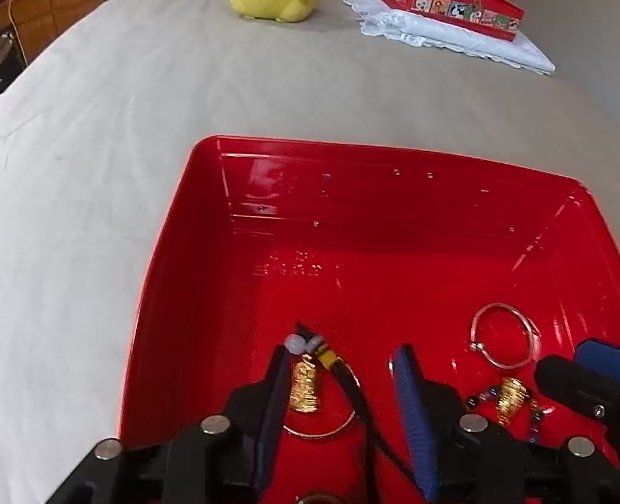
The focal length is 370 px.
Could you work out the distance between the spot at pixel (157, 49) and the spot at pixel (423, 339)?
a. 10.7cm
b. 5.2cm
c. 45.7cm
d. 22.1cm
c.
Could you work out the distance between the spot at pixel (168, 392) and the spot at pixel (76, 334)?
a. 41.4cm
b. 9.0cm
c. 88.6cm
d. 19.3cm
b.
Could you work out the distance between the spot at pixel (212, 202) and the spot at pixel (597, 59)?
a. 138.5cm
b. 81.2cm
a.
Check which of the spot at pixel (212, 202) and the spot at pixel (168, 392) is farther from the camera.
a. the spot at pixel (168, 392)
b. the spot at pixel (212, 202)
b.
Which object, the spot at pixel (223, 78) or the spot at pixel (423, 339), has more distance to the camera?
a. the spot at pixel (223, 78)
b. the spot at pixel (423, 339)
a.
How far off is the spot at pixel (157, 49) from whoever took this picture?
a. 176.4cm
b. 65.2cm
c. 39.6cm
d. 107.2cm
c.
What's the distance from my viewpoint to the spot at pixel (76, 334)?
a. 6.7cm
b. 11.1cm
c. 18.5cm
c.
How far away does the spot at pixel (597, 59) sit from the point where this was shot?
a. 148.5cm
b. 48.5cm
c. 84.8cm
c.
